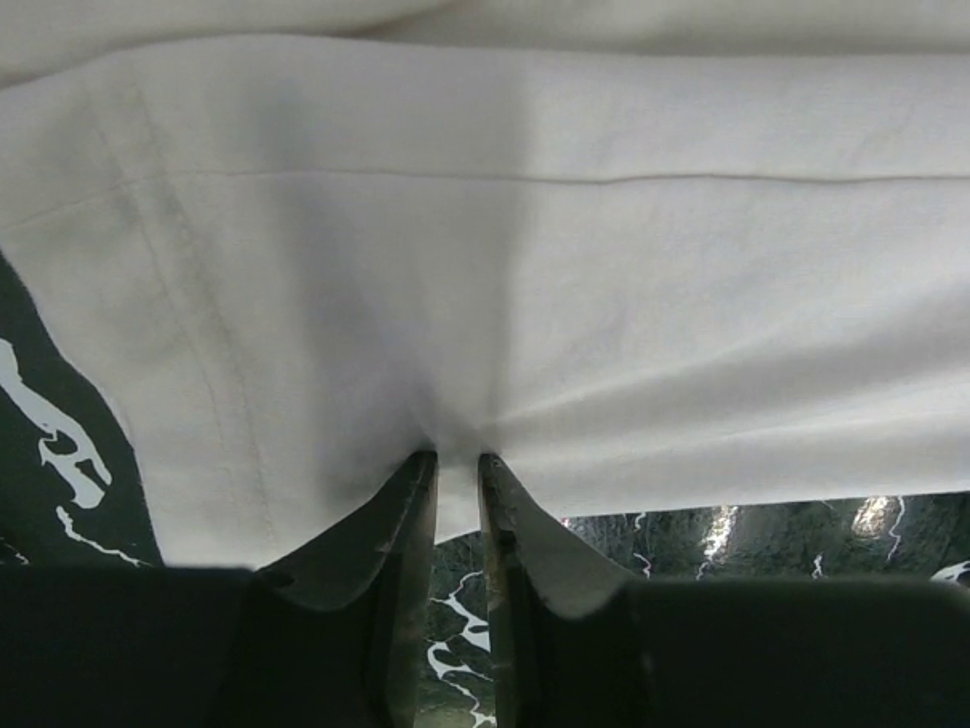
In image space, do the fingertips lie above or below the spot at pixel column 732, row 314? below
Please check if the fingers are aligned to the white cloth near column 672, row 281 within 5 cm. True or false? false
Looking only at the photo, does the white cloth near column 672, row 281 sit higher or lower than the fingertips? higher
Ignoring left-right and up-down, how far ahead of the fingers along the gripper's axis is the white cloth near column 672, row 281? 14 mm
